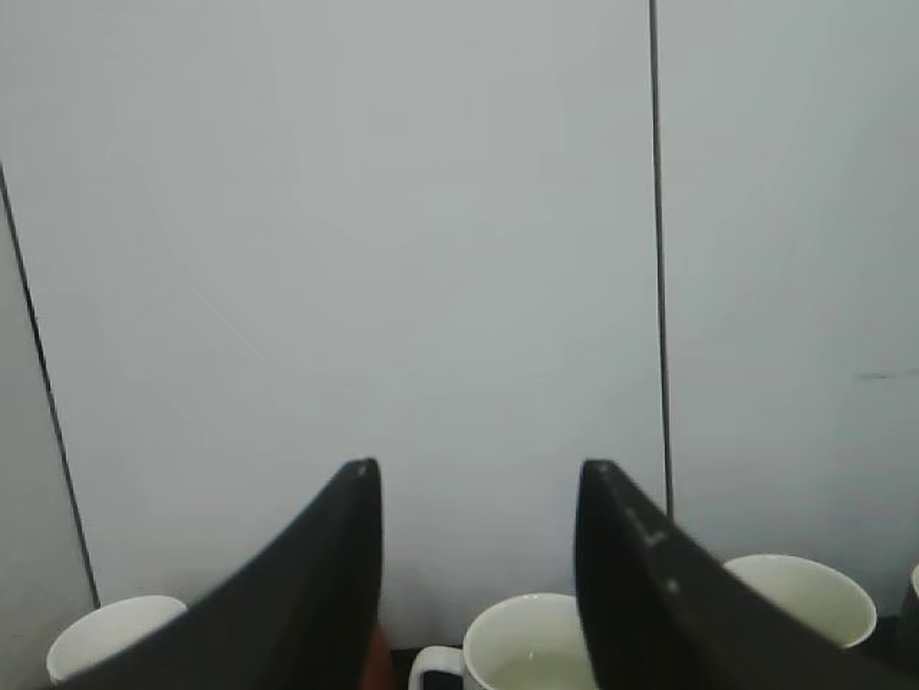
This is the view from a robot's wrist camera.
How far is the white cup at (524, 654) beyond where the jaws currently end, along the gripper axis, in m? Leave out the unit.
0.200
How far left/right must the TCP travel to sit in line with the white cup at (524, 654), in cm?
3.2 to the right
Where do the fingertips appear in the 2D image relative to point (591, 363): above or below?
below
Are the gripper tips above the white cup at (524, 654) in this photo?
yes
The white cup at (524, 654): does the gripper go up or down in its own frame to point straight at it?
down
